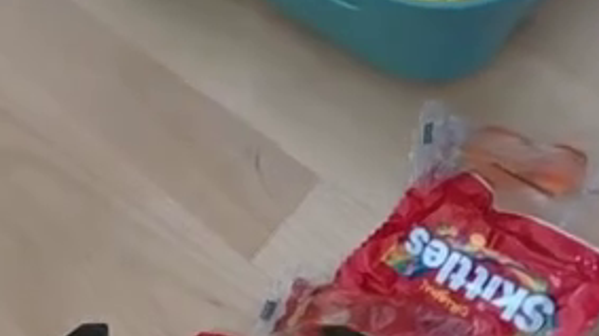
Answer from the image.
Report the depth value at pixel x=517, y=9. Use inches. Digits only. 10.6
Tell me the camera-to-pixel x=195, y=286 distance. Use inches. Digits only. 11.7
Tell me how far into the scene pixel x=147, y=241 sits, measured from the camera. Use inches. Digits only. 12.1
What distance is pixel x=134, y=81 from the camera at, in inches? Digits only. 13.3
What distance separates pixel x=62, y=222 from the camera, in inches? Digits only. 12.4
